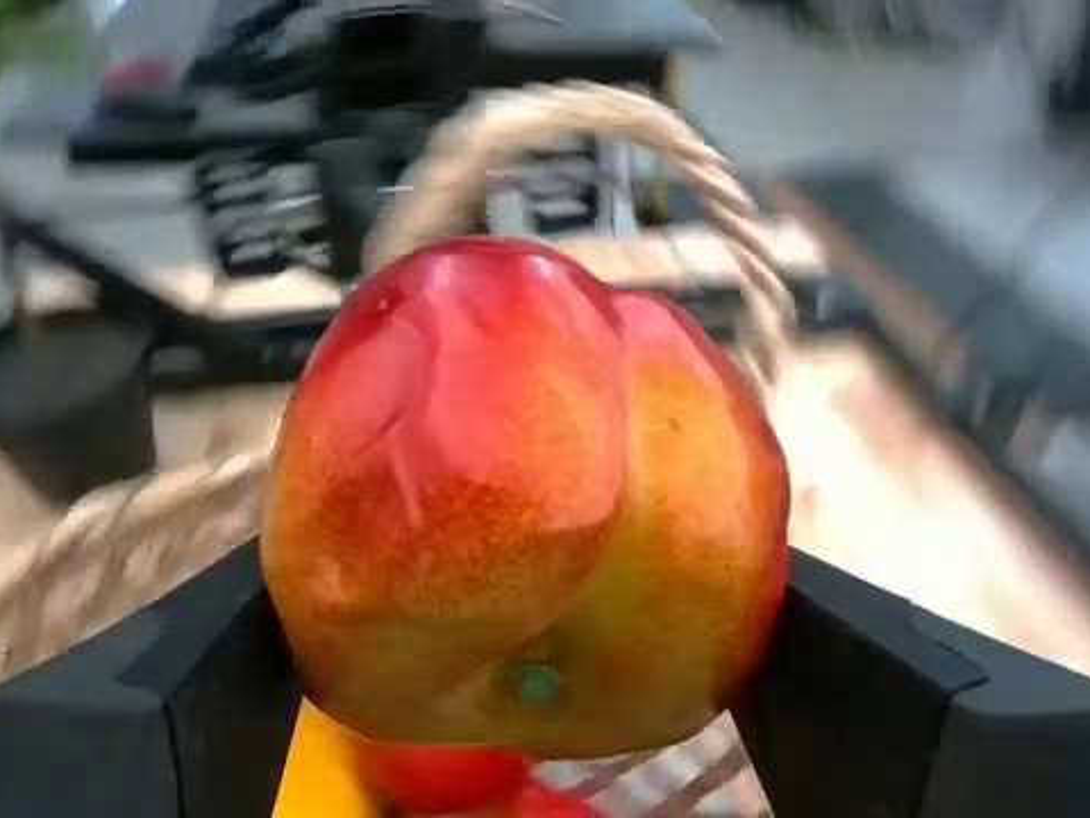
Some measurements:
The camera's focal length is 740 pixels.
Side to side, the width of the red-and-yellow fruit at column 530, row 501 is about 2.2 inches.
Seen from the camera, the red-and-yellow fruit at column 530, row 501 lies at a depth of 2.8 inches.
